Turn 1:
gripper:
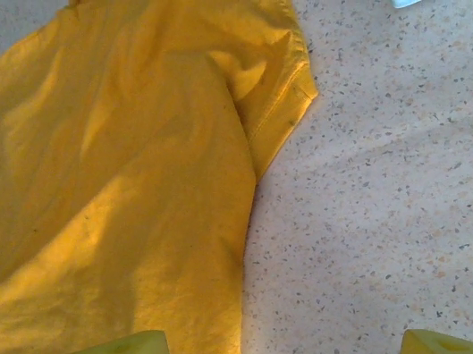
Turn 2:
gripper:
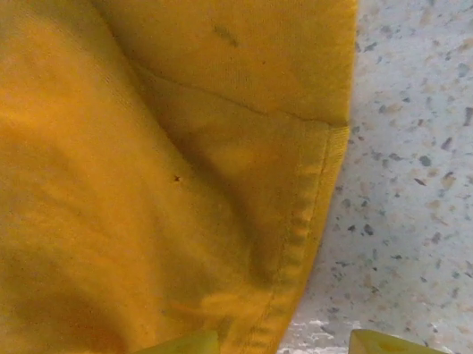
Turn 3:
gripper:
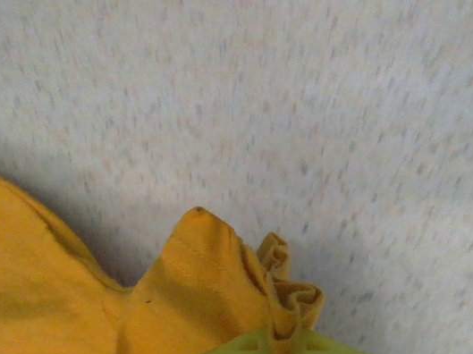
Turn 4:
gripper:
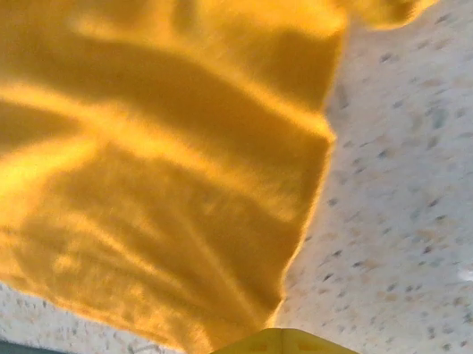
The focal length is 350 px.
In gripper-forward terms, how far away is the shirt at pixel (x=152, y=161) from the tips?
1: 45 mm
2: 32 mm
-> 1: 45 mm
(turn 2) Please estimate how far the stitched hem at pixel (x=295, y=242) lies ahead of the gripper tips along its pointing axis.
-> 22 mm.
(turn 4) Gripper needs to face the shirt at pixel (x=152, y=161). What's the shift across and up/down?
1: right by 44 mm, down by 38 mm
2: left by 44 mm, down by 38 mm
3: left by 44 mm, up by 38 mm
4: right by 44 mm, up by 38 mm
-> 3: left by 44 mm, up by 38 mm
